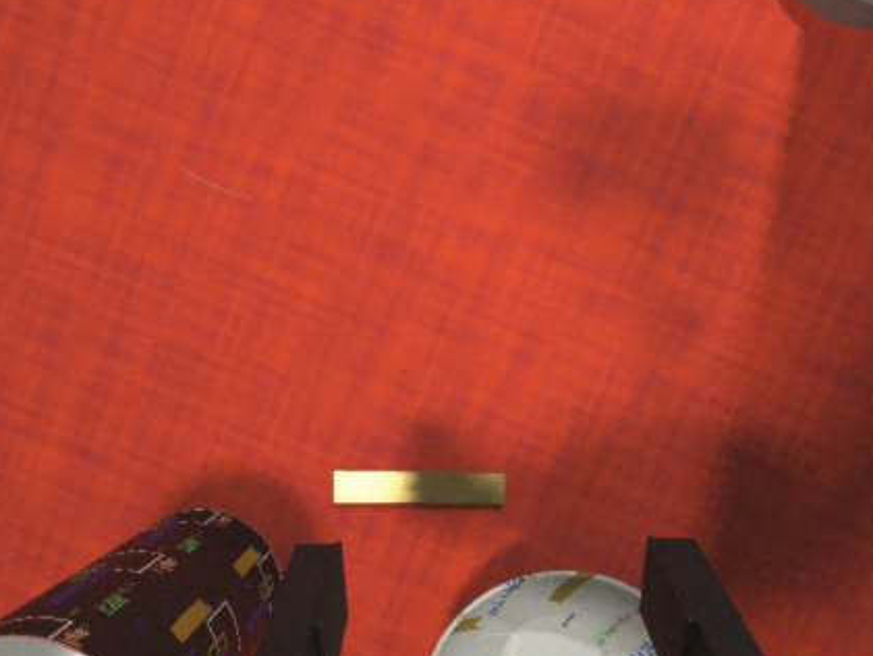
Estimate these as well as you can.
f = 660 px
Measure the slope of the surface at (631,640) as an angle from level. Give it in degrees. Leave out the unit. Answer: 43
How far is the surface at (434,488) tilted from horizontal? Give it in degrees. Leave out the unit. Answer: 0
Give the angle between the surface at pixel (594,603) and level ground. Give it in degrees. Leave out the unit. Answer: 44
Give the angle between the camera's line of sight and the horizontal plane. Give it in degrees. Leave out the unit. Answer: 88
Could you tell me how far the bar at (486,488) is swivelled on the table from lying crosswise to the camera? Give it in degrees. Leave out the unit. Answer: 0
